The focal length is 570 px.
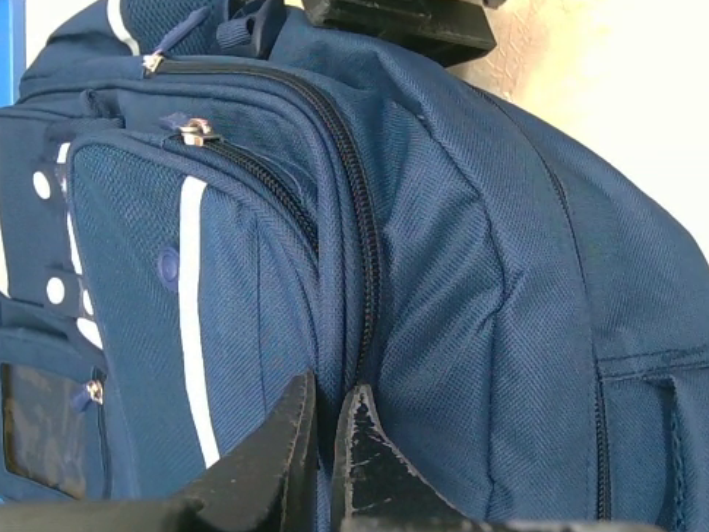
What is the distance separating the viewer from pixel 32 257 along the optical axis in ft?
1.082

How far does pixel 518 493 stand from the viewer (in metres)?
0.150

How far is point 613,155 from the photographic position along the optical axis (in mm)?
323

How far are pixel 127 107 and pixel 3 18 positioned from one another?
0.293m

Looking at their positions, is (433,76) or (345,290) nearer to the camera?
(345,290)

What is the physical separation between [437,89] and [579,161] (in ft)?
0.203

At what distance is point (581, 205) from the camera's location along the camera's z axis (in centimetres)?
18.4

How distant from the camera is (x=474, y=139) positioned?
16.4cm

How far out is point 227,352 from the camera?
160 mm

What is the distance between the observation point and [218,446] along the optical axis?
16.4 centimetres

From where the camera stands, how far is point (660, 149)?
1.035ft

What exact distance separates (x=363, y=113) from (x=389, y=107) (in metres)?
0.011

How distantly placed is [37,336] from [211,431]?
0.744ft

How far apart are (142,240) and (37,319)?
0.213m

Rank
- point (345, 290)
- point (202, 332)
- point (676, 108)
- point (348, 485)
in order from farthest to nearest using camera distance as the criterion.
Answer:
1. point (676, 108)
2. point (202, 332)
3. point (345, 290)
4. point (348, 485)

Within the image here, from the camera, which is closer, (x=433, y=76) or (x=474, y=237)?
(x=474, y=237)

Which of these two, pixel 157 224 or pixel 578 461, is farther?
pixel 157 224

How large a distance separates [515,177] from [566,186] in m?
0.033

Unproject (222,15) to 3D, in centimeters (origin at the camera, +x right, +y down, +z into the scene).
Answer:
(-5.8, -11.1, 25.7)

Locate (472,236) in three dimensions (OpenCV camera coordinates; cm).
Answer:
(3.2, -0.8, 15.4)

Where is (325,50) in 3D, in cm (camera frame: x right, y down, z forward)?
(-1.0, -7.7, 20.8)

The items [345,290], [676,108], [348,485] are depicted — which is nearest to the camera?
[348,485]

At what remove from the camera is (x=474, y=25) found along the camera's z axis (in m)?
0.260
